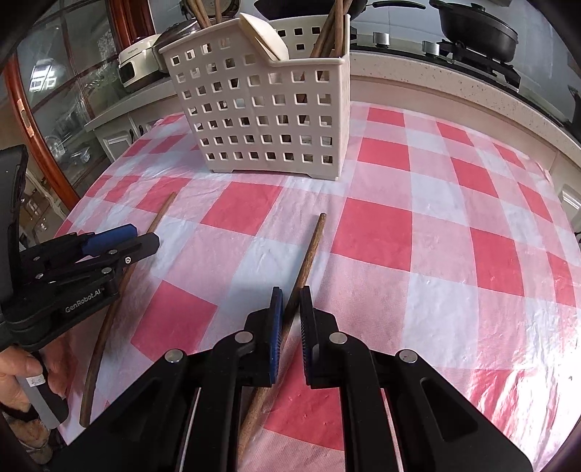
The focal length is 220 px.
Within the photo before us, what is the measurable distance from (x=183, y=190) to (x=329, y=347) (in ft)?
0.718

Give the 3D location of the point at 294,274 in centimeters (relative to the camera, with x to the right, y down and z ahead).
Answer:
(0.2, 2.5, 14.4)

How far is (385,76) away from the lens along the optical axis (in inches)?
10.17

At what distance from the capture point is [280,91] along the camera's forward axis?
0.140 meters

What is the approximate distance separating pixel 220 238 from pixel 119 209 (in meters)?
0.179

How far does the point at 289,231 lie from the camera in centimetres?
16.7

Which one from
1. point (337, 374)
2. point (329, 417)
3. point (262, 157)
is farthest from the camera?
point (262, 157)

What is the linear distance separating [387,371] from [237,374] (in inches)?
2.03

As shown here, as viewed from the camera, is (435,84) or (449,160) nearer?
(449,160)

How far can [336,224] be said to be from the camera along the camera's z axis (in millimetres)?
165

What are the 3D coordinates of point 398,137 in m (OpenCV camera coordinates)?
(0.136, -0.125, 0.241)

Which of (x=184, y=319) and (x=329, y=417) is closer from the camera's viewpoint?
(x=329, y=417)

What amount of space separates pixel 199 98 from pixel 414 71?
301mm

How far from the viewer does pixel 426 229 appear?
0.499 ft

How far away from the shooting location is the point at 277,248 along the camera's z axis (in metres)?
0.159

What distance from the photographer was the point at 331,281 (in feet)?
0.452

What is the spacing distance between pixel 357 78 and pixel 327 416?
410mm

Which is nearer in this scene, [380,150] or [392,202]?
[392,202]

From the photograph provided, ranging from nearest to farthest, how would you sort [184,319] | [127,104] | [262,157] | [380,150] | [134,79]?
[184,319] < [262,157] < [380,150] < [127,104] < [134,79]

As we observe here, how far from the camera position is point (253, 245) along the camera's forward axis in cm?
16.3

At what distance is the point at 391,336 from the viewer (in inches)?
4.33

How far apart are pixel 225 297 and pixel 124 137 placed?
838 millimetres

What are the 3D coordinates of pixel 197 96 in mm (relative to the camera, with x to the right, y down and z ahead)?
(-80, -122, 156)
